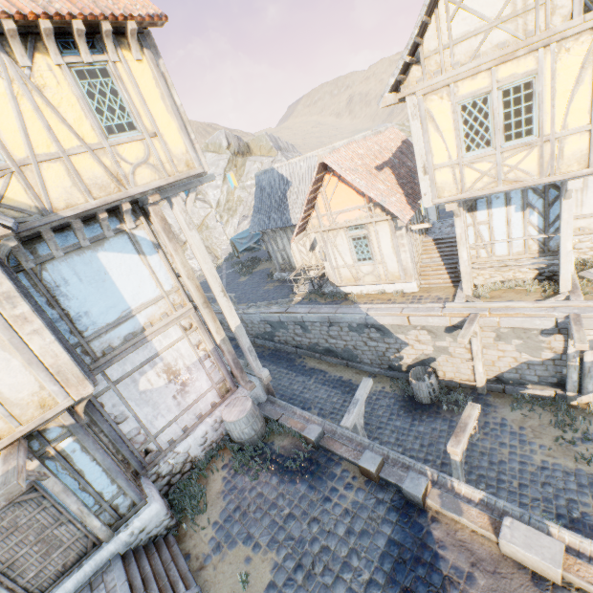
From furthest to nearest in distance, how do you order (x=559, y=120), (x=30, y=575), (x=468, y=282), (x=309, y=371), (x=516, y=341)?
(x=309, y=371) > (x=468, y=282) > (x=516, y=341) > (x=559, y=120) > (x=30, y=575)

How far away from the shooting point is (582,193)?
1006cm

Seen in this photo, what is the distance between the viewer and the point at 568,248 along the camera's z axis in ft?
29.1

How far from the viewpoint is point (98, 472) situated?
20.3 ft

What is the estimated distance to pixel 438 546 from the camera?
525 centimetres

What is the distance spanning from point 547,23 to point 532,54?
52 centimetres

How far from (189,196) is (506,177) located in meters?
8.23

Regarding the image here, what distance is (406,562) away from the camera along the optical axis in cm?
520

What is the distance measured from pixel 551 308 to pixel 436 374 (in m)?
4.68

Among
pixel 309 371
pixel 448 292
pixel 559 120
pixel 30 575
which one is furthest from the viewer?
pixel 309 371

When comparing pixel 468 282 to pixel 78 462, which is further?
pixel 468 282

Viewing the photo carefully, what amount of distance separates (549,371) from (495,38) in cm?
958

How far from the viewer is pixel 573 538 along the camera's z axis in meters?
4.72

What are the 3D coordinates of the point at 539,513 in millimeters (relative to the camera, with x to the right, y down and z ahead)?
(6076, 5403, 7572)

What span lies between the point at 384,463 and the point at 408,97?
9.12 metres

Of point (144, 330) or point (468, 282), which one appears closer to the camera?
point (144, 330)

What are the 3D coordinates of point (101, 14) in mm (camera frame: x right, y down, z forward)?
(-3551, -5144, 5626)

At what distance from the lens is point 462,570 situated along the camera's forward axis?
4.88 meters

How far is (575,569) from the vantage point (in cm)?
437

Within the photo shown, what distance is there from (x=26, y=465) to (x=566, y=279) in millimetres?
13635

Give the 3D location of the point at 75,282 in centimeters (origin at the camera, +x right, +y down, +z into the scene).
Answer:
(-463, -29, 646)

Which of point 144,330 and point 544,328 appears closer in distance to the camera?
point 144,330

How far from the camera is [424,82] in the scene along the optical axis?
304 inches
